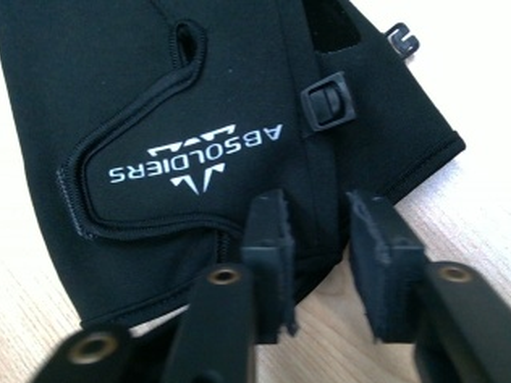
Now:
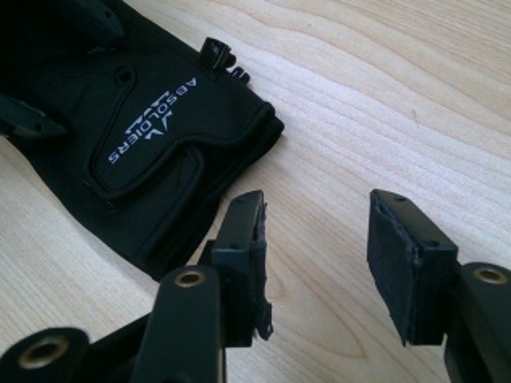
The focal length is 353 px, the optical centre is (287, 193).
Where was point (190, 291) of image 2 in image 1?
on the gripper
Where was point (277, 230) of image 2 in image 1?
hidden
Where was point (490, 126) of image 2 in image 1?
out of view
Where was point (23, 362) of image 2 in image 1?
on the gripper
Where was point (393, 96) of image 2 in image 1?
out of view
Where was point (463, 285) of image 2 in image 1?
on the gripper
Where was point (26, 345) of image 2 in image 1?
on the gripper
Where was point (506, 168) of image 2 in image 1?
out of view
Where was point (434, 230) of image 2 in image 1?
on the gripper
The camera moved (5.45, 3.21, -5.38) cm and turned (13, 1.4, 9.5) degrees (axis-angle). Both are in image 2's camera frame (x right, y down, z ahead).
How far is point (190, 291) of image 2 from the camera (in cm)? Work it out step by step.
Match in image 1: it moves with the camera, so can't triangulate
Depth ~ 6.5 cm
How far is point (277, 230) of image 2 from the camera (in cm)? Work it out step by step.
Match in image 1: hidden, so can't triangulate
Depth ~ 15.7 cm
